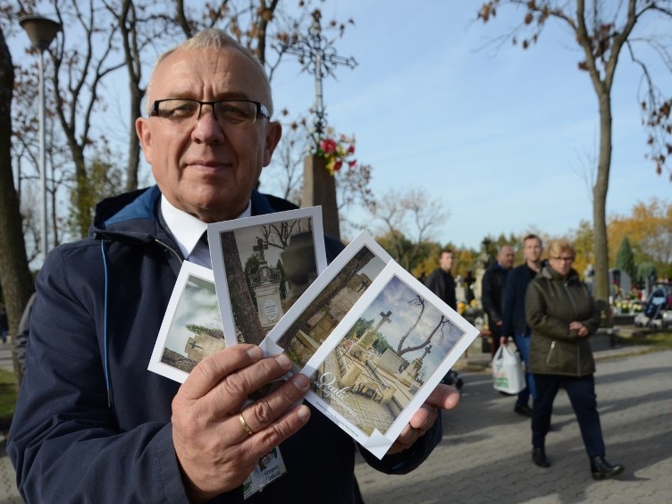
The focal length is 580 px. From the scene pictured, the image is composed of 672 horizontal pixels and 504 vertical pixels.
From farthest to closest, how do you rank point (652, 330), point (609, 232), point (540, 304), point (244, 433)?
point (609, 232) → point (652, 330) → point (540, 304) → point (244, 433)

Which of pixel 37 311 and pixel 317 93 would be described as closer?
pixel 37 311

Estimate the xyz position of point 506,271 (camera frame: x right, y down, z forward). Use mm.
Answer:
(2531, 286, 8678)

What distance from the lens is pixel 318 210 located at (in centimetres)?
121

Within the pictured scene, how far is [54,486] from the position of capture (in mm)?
1072

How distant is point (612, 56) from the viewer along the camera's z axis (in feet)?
52.1

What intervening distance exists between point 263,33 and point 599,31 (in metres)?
10.3

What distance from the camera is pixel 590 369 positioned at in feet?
18.3

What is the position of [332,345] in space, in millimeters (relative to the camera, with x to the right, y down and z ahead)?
(-6, 180, 1118)

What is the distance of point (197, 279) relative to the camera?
44.7 inches

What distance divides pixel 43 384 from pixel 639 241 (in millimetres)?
63737

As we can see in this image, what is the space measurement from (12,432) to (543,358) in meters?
5.36

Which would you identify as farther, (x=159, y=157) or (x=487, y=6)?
(x=487, y=6)

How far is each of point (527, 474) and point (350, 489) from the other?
482cm

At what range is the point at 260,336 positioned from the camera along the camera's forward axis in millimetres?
1119

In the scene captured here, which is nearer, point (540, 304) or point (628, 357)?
point (540, 304)

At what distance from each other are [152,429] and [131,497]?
0.39ft

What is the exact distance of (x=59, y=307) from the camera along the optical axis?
1.30 m

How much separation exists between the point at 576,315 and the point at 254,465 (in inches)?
212

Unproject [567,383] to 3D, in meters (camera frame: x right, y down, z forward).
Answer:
(2.26, 1.29, 5.72)

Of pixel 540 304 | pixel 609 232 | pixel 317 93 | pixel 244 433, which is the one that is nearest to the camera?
pixel 244 433

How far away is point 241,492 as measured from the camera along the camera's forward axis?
4.14 feet

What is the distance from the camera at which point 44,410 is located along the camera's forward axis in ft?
3.83
